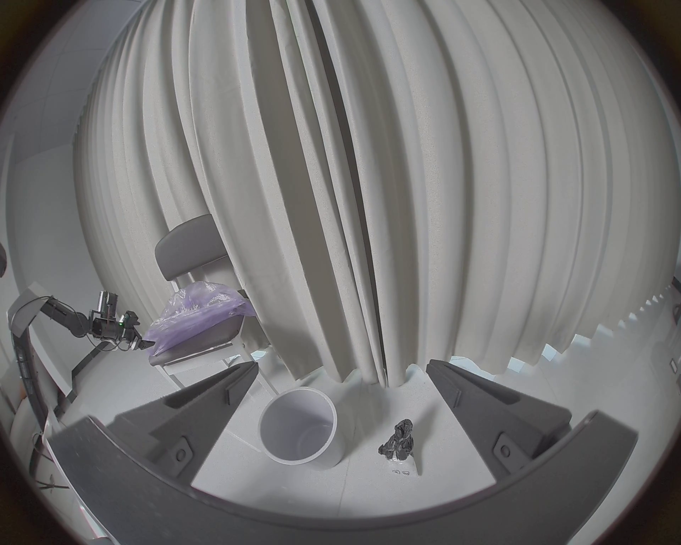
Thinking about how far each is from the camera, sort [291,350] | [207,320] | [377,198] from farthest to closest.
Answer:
1. [291,350]
2. [207,320]
3. [377,198]

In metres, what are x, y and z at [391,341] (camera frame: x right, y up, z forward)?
(0.162, -0.209, 0.539)

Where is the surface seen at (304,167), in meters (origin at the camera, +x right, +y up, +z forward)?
(-0.089, 0.268, 0.419)

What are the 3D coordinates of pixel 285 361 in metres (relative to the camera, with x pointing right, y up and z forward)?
(-0.233, -0.374, 0.721)

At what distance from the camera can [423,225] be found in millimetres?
452

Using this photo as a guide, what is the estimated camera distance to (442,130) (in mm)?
311

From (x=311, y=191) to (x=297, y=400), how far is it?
61.9 cm

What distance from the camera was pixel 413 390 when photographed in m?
0.636

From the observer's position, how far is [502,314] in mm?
470

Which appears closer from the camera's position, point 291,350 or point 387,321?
point 387,321

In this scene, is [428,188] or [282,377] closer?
[428,188]

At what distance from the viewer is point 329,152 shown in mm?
342

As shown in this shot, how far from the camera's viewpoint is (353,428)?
548mm

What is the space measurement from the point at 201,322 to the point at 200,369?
75.3 cm

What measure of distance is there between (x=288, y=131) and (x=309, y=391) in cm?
71.3

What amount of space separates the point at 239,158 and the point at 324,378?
91.4cm

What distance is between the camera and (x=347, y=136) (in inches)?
13.74

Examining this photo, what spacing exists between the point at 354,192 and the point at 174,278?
0.864m

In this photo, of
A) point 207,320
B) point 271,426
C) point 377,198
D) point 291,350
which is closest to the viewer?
point 377,198

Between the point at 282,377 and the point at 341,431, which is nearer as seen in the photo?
the point at 341,431

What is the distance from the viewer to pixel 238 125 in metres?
0.387

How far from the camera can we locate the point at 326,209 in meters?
0.405

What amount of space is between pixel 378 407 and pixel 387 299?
1.543ft
